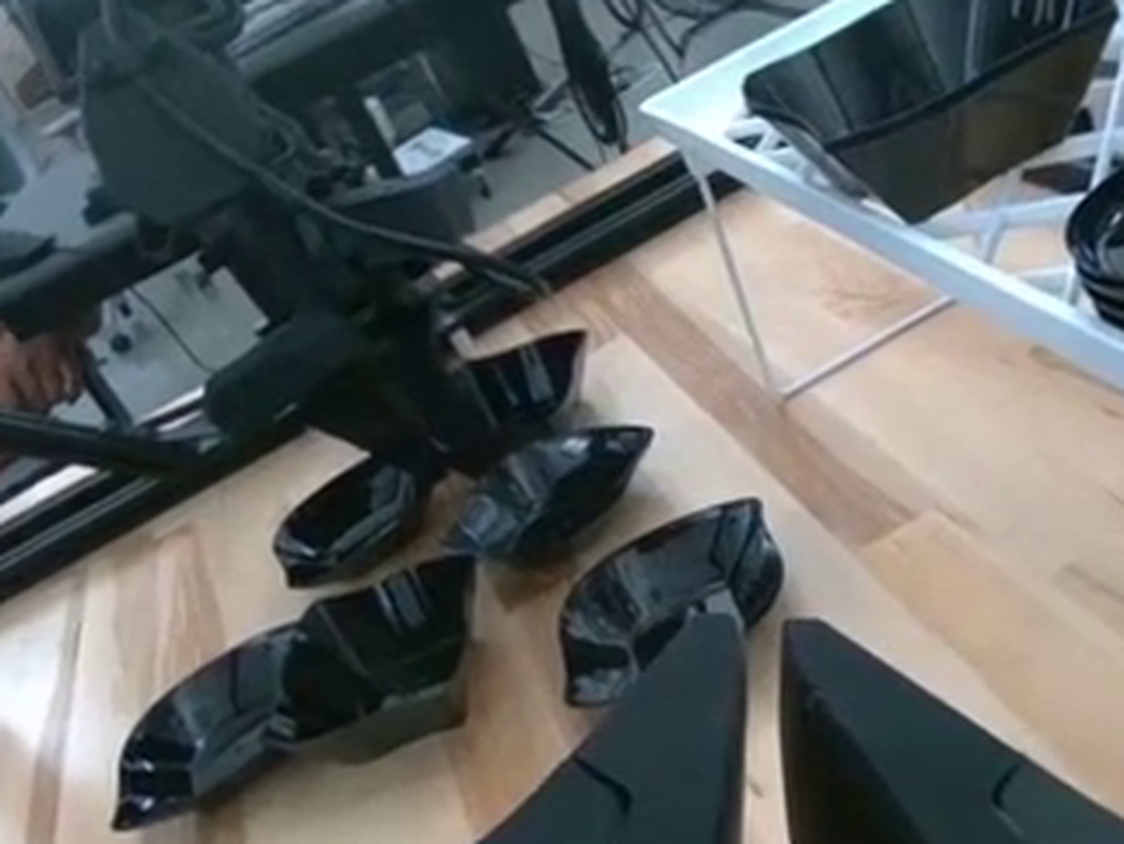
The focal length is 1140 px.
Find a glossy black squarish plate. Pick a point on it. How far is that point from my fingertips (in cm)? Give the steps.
Where the fingertips would meet: at (761, 662), depth ≈ 10.9 cm
Glossy black squarish plate: at (702, 565), depth ≈ 42.7 cm
Forward = object depth - fingertip depth = 42.7 - 10.9 = 31.8 cm
Right of the fingertips ≈ 0.9 cm
Down from the fingertips ≈ 1.8 cm
Straight-line distance = sqrt(forward^2 + right^2 + down^2) = sqrt(31.8^2 + 0.9^2 + 1.8^2) = 31.9 cm
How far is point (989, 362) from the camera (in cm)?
49.2
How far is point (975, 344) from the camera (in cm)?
50.5
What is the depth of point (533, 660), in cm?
44.4
